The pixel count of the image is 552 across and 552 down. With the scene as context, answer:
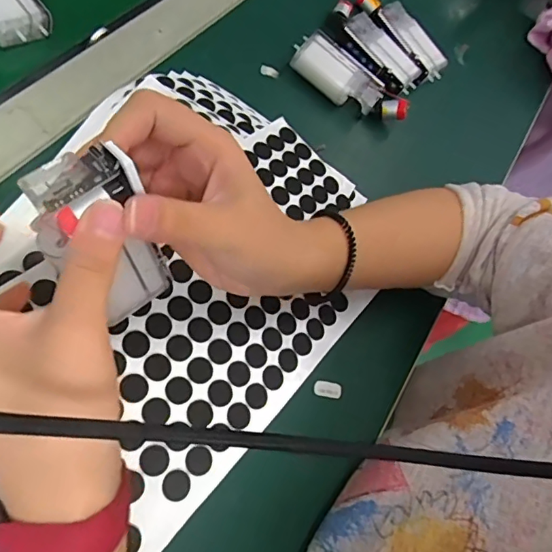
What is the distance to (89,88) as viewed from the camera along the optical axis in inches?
14.38

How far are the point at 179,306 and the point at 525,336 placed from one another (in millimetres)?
199

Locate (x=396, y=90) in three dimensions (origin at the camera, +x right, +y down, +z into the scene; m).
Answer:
(0.111, -0.170, 0.464)

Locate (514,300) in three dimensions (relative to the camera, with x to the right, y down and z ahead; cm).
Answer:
(14.3, 1.4, 30.1)

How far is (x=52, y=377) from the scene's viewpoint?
0.158 meters

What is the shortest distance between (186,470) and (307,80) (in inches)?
13.14

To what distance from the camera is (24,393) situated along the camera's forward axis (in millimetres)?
157

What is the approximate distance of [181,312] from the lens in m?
0.292

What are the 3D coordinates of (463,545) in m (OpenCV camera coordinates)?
(0.084, 0.121, 0.226)

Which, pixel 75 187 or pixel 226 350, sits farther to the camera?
pixel 226 350

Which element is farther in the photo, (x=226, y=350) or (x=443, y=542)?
(x=226, y=350)

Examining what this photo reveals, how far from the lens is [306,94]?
442mm

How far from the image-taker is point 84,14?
0.557 meters

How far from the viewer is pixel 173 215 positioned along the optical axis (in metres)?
0.197

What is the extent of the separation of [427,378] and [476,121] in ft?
1.241

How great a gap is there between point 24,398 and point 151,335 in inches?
4.93

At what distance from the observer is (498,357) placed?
0.306 meters

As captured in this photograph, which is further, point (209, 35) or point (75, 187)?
point (209, 35)

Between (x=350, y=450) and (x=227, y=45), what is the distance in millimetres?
365

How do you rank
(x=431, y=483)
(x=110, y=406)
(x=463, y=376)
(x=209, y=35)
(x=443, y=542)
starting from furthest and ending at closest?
1. (x=209, y=35)
2. (x=463, y=376)
3. (x=431, y=483)
4. (x=443, y=542)
5. (x=110, y=406)

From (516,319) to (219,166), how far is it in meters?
0.200

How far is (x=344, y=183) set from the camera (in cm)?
40.4

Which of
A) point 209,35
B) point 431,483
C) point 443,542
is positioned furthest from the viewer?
point 209,35
